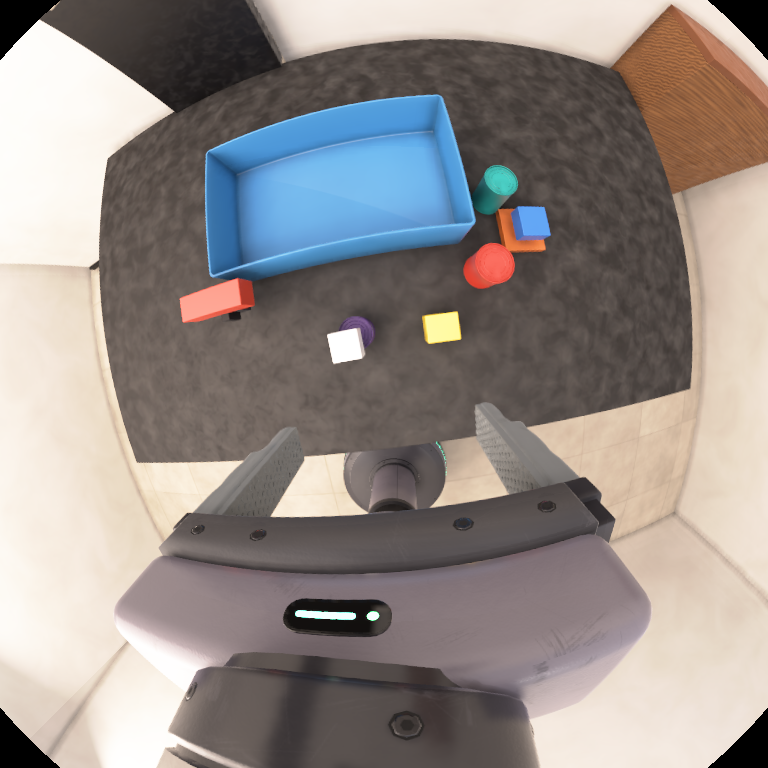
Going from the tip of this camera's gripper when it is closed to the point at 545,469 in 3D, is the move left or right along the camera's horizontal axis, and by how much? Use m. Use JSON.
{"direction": "right", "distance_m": 0.055}

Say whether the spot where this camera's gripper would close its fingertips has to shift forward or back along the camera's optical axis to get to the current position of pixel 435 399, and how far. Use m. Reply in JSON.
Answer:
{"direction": "forward", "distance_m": 0.427}

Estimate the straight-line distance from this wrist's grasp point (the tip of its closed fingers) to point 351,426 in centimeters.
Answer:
45.8

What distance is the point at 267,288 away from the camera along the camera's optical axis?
57.9 cm

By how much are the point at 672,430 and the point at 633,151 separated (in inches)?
68.80

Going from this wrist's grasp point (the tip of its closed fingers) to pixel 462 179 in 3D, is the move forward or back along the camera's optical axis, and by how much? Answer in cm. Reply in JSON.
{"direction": "forward", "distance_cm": 22.1}

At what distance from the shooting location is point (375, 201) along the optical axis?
527mm

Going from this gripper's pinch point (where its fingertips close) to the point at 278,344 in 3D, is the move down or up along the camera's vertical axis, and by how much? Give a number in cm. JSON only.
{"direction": "up", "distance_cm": 11.4}

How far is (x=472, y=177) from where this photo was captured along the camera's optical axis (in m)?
0.51

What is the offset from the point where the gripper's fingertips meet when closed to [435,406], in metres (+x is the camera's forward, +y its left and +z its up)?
(0.430, -0.104, -0.015)

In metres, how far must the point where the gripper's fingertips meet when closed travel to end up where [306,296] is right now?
0.47

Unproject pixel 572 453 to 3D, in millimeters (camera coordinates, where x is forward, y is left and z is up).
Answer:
(1372, -1007, -371)

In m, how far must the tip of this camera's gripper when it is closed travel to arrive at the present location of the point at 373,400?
0.43

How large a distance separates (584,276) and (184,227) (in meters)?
0.94

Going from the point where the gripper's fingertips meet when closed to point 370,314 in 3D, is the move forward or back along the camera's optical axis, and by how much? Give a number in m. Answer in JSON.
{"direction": "forward", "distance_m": 0.398}

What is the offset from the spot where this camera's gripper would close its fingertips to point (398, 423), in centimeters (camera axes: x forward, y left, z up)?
(44.2, -2.9, -5.1)

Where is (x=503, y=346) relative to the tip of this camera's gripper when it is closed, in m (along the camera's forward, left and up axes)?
(0.396, -0.241, 0.107)

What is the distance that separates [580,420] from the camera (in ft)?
4.37

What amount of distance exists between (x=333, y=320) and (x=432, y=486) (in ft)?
2.71

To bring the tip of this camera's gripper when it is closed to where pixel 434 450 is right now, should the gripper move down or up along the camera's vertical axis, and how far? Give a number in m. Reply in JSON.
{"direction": "down", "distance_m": 0.222}
